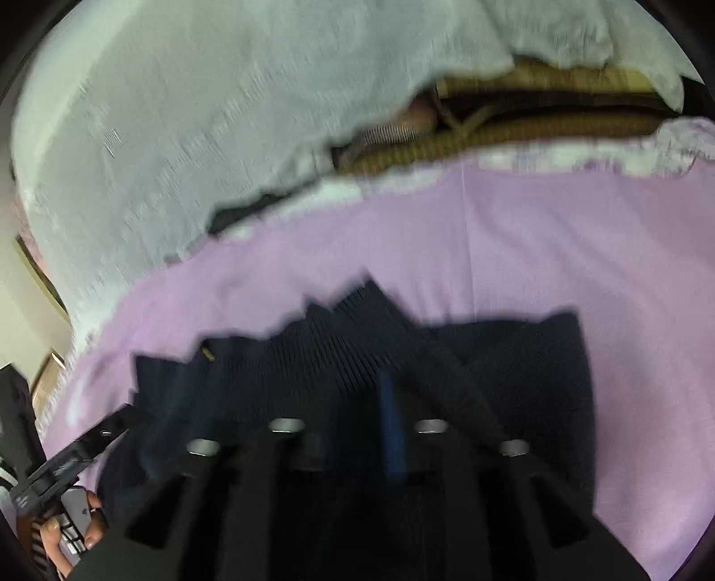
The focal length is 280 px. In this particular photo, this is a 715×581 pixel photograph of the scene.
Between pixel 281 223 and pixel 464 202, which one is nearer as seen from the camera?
pixel 464 202

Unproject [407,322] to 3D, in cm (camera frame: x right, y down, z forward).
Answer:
(2.5, 0.9, 14.1)

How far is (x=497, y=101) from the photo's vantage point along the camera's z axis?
0.842 ft

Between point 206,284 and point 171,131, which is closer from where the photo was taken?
point 206,284

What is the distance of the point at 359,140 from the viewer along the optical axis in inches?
13.35

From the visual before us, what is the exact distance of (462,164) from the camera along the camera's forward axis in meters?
0.17

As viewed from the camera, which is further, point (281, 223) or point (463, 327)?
point (281, 223)

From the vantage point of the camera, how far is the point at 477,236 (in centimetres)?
14.6

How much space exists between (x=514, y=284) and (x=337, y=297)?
107mm

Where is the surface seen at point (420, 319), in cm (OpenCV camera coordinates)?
(3.2, 0.8, 14.3)

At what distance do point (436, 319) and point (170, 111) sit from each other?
546mm

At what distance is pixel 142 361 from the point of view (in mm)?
199

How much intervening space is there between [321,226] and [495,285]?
0.513 ft

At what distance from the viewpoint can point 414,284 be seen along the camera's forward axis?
0.513 feet

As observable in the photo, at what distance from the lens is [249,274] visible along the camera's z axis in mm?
251

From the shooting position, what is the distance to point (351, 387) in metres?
0.12

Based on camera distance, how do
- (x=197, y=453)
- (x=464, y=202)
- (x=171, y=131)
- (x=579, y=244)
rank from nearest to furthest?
(x=197, y=453) < (x=579, y=244) < (x=464, y=202) < (x=171, y=131)

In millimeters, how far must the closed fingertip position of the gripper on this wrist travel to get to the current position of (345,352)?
18

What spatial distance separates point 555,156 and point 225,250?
15.11 inches

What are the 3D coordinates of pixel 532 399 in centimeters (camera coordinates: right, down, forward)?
(6.7, 3.7, 8.7)

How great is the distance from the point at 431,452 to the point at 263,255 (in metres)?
0.23

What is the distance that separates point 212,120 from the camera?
333 millimetres

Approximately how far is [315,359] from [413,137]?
0.34m

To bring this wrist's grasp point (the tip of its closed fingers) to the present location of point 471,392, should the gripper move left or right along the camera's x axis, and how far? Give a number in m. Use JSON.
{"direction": "right", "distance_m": 0.045}

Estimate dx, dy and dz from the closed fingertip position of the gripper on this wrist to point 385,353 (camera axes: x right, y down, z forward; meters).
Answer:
(0.011, -0.013, 0.002)

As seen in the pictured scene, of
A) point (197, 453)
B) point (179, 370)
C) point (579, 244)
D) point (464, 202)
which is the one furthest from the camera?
point (179, 370)

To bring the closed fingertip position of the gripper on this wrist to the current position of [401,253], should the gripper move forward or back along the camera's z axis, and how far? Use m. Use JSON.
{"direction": "forward", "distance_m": 0.043}
